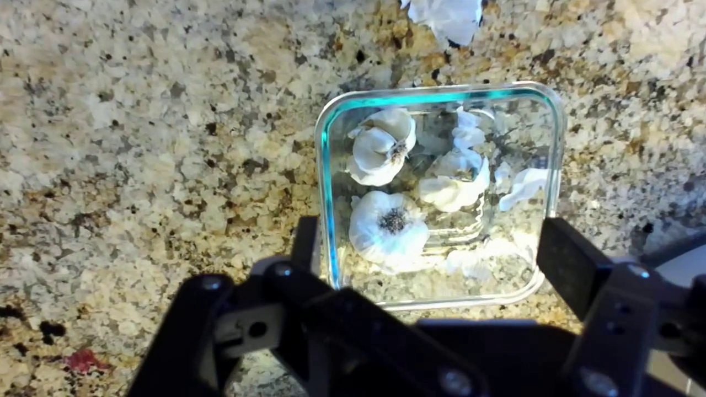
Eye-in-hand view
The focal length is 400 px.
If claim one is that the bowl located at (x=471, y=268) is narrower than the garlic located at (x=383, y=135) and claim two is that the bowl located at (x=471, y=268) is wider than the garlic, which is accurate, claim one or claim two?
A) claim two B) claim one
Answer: A) claim two
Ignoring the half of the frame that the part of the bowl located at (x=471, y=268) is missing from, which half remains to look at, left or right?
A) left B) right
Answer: B) right
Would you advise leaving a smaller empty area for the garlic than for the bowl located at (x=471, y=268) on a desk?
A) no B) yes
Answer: B) yes
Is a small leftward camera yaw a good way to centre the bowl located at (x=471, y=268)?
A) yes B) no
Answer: B) no
